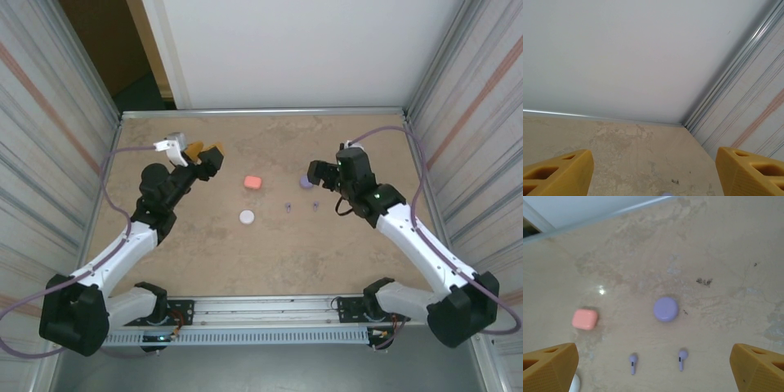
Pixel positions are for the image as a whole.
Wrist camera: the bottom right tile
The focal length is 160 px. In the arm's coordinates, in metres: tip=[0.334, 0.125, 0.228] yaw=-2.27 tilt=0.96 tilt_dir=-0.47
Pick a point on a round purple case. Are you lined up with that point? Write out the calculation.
Round purple case: at (665, 309)
Spot straight below the gripper: (693, 366)
Gap right in the image ≈ -0.038 m
Gap up in the image ≈ 0.100 m
Image right, in the arm's axes = (cos(yaw), sin(yaw)) = (cos(-2.27), sin(-2.27)) = (-0.644, -0.765)
Image up, in the arm's axes = (-sin(yaw), cos(yaw)) = (0.765, -0.644)
Move = gap right × image right + gap up × image up = -0.038 × (-0.644, -0.765) + 0.100 × (0.765, -0.644) = (0.101, -0.035) m
New position = tip + move = (0.334, 0.125) + (0.101, -0.035) = (0.435, 0.090) m
Distance to move = √(0.101² + (-0.035)²) = 0.107 m
Lined up (within 0.02 m)? 0.107 ≥ 0.02, so no
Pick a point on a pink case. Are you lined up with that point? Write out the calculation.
Pink case: at (585, 318)
Spot straight below the gripper: (693, 366)
Gap right in the image ≈ -0.221 m
Gap up in the image ≈ 0.098 m
Image right, in the arm's axes = (cos(yaw), sin(yaw)) = (cos(-2.27), sin(-2.27)) = (-0.644, -0.765)
Image up, in the arm's axes = (-sin(yaw), cos(yaw)) = (0.765, -0.644)
Move = gap right × image right + gap up × image up = -0.221 × (-0.644, -0.765) + 0.098 × (0.765, -0.644) = (0.217, 0.106) m
New position = tip + move = (0.334, 0.125) + (0.217, 0.106) = (0.551, 0.231) m
Distance to move = √(0.217² + 0.106²) = 0.242 m
Lined up (within 0.02 m)? 0.242 ≥ 0.02, so no
